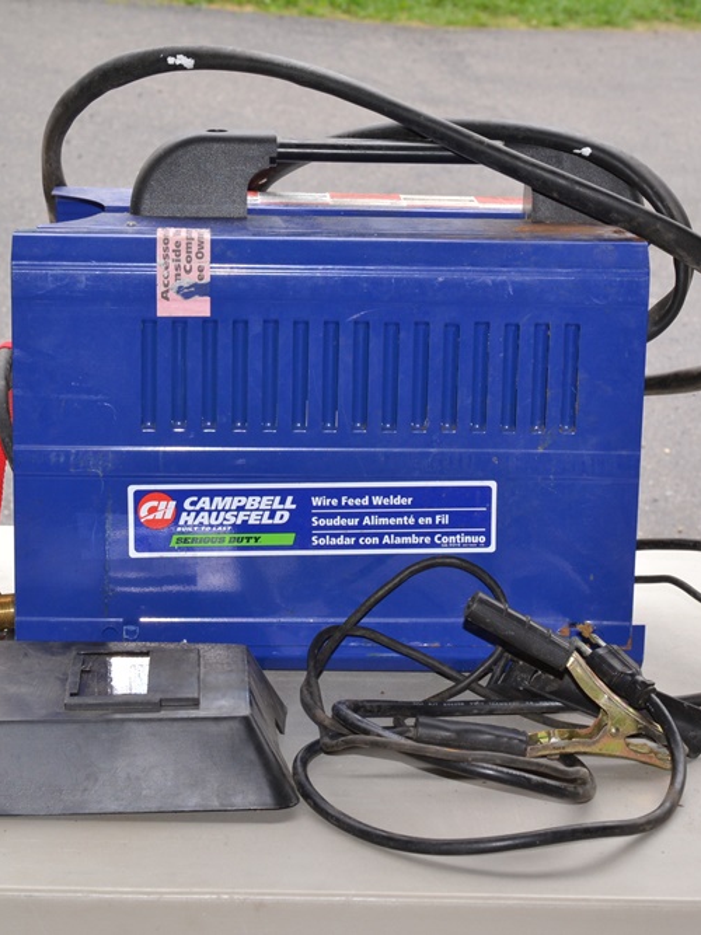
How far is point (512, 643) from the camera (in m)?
1.474
